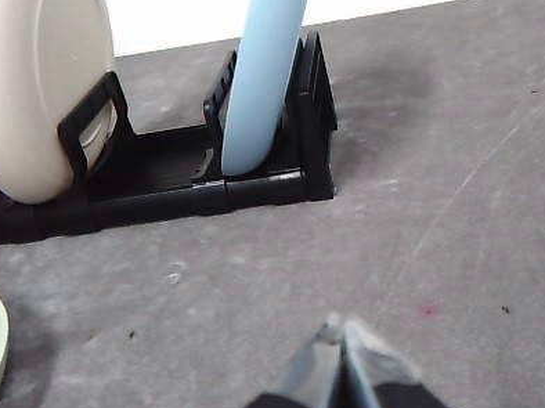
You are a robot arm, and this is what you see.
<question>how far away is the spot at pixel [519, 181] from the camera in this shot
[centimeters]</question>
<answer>38 cm.</answer>
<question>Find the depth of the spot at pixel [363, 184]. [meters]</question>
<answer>0.42 m.</answer>
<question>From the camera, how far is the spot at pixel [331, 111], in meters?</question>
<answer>0.49 m.</answer>
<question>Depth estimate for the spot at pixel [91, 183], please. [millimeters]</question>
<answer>465 mm.</answer>
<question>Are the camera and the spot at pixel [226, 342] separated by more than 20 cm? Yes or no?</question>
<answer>Yes.</answer>
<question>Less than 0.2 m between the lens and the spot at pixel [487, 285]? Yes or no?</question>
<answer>No.</answer>
